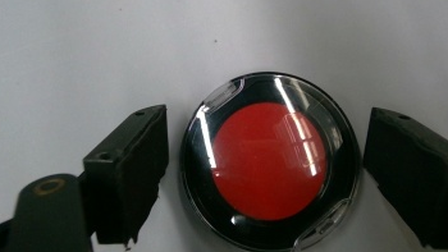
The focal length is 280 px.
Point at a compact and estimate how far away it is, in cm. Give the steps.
Position in the image: (270, 160)
Edges: (189, 122), (351, 203)
Span in pixels = √((351 − 189)² + (203 − 122)²) = 181 px
Physical span ≈ 6.1 cm
Distance = focal length × physical span / span in pixels = 280 × 6.1 / 181 = 9.4 cm
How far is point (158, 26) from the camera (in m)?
0.115
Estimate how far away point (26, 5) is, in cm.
11.7
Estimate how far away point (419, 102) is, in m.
0.107
